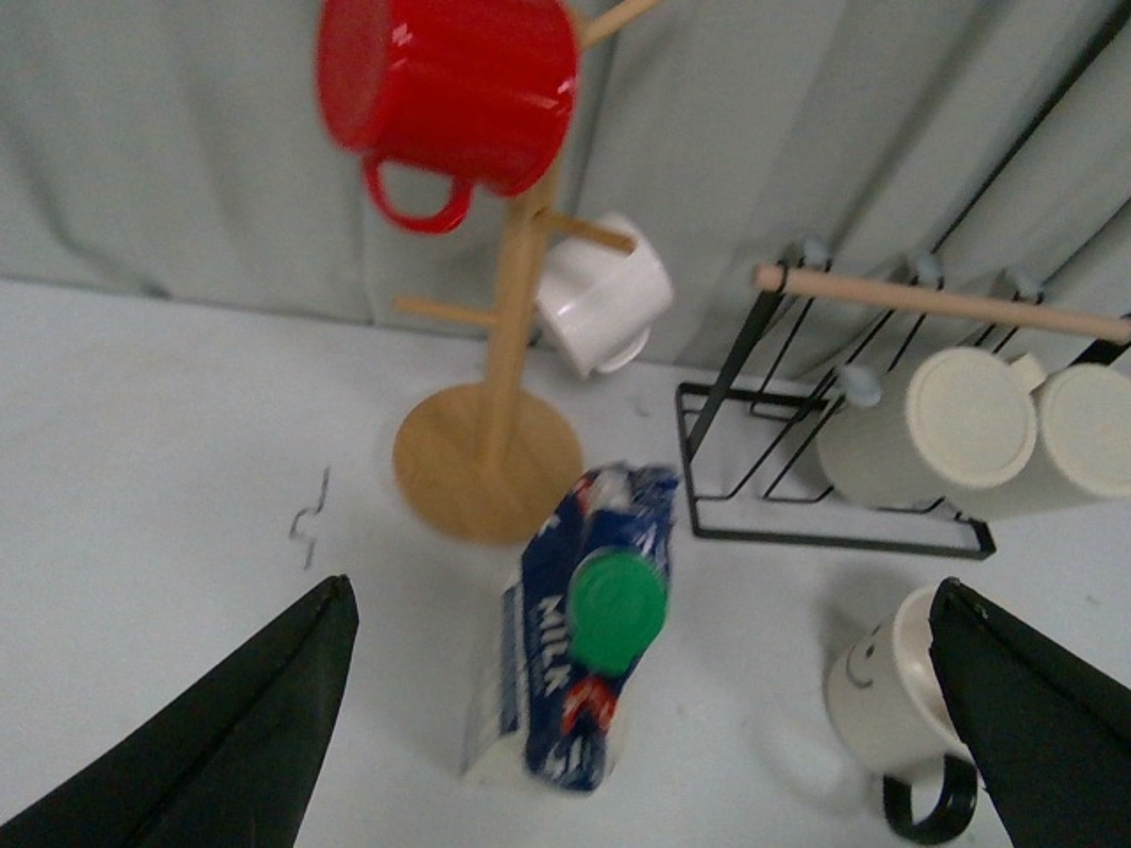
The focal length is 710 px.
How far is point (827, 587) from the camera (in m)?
0.47
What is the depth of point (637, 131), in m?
0.36
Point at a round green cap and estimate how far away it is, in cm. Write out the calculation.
Position in the image: (619, 592)
Edges: (616, 552), (616, 673)
Span in pixels = 673 - 552 = 121 px
Actual span ≈ 3.7 cm
Depth = focal length · actual span / span in pixels = 710 · 3.7 / 121 = 21.7 cm
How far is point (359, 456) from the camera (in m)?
0.47
